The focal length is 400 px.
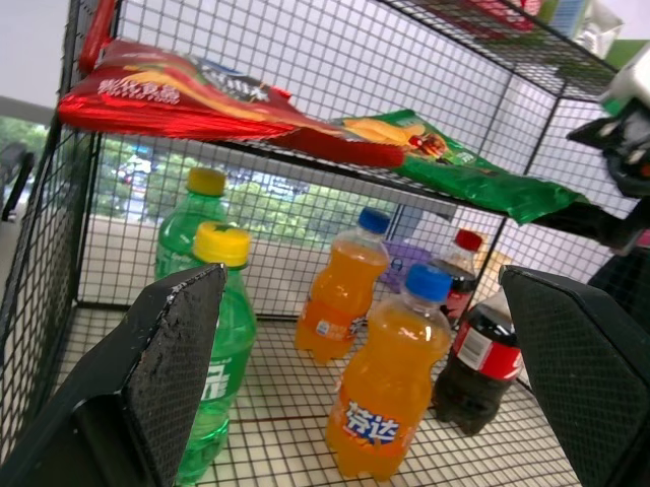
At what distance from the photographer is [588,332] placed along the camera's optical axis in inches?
2.72

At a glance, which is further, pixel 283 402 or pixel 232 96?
pixel 283 402

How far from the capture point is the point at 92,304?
14.45 inches

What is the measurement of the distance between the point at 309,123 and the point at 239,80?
0.088 metres

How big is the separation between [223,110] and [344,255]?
20.9 centimetres

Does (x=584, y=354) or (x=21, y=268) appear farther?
(x=21, y=268)

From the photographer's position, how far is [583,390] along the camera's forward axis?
7.0cm

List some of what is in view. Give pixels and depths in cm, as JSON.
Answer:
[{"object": "dark cola bottle", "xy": [477, 366], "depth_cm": 34.4}]

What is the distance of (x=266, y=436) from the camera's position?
0.296 m

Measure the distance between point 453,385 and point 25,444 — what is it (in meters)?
0.361

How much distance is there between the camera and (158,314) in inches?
2.72

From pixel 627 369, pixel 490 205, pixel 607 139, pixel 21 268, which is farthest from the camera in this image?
pixel 490 205

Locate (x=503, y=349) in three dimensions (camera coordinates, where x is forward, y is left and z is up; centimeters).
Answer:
(33.5, -15.0, -8.7)

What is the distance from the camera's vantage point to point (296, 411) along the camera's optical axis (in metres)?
0.328

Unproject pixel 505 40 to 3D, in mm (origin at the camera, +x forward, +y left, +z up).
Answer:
(356, -162, 187)

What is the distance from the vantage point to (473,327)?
349mm

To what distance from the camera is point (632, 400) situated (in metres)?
0.059

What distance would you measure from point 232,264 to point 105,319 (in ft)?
0.717
